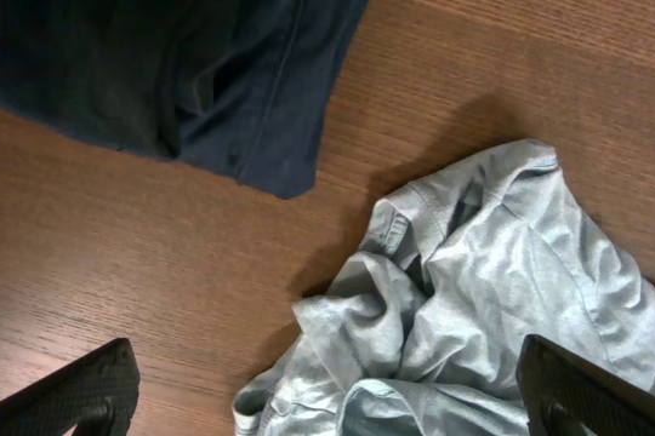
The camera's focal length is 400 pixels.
[INFO] end effector tip to the light garment at [484, 265] distance: 0.169 metres
